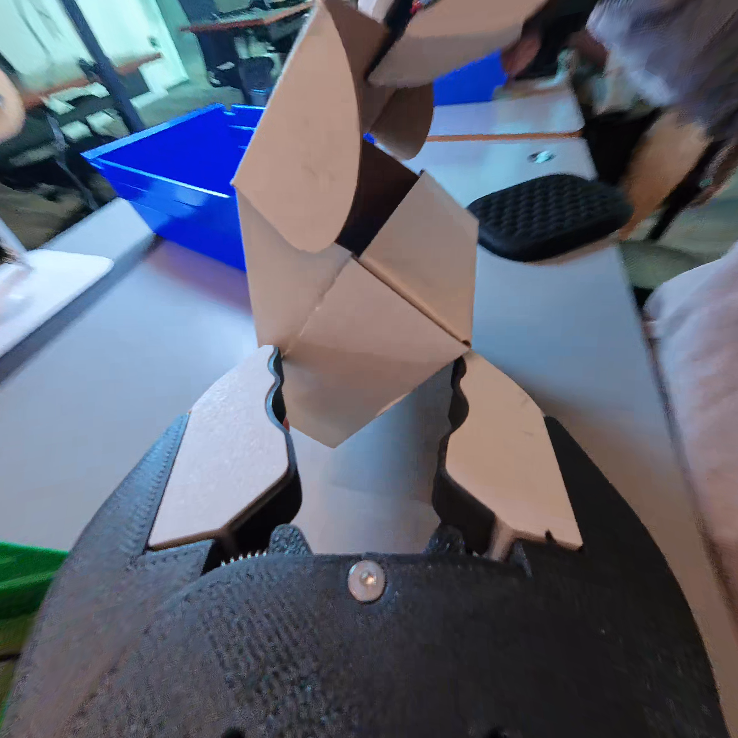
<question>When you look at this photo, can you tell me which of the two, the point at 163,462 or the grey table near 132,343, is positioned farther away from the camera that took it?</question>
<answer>the grey table near 132,343</answer>
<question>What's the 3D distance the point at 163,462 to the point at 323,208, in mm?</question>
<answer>79 millimeters</answer>
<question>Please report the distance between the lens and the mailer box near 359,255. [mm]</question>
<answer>104 millimeters</answer>
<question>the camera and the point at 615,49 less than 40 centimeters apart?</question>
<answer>yep</answer>
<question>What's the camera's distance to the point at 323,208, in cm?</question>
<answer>9.0 centimeters</answer>
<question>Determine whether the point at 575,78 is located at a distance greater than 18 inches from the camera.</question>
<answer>yep</answer>
